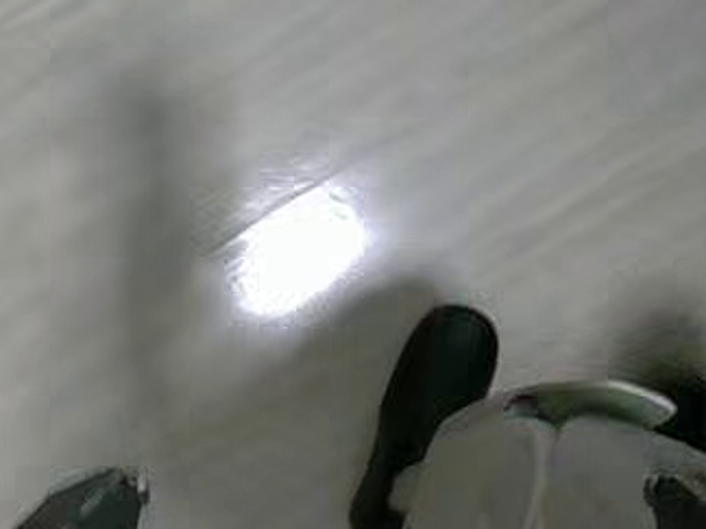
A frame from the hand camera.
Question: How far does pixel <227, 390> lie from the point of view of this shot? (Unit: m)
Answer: 0.648 m

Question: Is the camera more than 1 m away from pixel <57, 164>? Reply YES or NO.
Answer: NO

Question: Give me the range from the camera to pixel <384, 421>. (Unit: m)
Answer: 0.588 m

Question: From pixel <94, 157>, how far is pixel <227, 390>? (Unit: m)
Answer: 0.191 m

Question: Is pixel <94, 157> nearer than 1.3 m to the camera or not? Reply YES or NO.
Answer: YES

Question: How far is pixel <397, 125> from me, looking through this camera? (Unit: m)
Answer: 0.641 m

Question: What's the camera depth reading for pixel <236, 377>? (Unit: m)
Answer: 0.649 m

